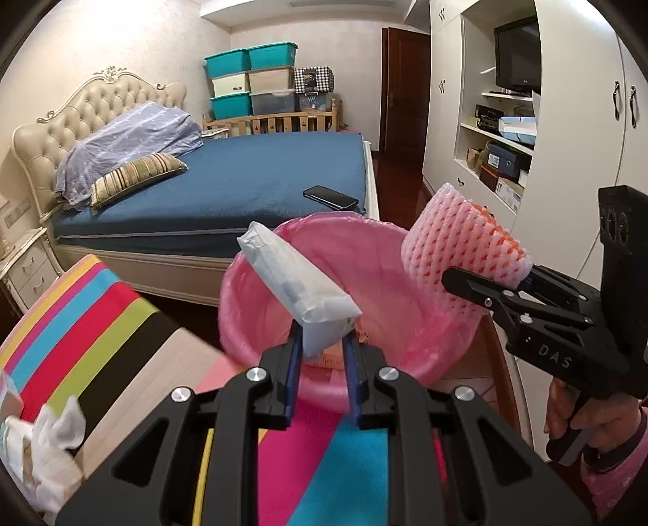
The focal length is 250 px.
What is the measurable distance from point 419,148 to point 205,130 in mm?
2949

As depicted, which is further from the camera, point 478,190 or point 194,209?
point 478,190

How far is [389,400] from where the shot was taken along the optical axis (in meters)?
0.068

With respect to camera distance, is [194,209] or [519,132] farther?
[519,132]

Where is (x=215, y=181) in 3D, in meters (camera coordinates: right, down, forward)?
(-0.432, -0.338, 0.894)

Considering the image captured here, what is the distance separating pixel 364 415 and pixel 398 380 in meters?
0.016

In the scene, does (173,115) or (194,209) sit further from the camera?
(173,115)

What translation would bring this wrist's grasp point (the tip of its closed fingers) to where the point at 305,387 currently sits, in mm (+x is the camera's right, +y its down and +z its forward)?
(-11, 43, 16)

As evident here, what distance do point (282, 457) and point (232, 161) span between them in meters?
1.281

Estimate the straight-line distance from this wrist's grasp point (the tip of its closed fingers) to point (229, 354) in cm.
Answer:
9.7

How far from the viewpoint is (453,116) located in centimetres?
146.9

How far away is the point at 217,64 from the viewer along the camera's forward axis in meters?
2.150

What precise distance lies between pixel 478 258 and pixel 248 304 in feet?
0.662

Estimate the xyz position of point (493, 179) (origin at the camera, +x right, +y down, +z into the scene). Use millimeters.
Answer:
(884, -450, 1027)

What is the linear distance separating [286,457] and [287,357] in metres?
0.093

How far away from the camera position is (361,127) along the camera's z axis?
3262 mm

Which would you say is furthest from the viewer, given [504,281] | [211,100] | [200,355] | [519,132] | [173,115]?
[211,100]

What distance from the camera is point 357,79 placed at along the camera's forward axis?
9.234ft

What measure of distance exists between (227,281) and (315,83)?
293.5cm

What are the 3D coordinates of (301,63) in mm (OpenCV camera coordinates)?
(-317, -2946, 2747)

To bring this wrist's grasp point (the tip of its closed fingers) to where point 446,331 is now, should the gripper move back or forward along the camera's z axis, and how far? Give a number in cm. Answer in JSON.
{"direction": "forward", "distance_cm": 4.1}

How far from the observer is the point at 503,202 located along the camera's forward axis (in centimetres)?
95.6

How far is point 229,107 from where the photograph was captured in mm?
2544

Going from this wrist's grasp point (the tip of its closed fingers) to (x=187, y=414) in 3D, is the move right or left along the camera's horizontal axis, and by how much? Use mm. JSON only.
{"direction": "left", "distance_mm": 38}

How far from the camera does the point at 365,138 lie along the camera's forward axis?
11.020ft

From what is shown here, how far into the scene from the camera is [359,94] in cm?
294.6

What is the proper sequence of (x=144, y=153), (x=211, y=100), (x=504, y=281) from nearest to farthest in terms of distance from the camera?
(x=504, y=281) → (x=144, y=153) → (x=211, y=100)
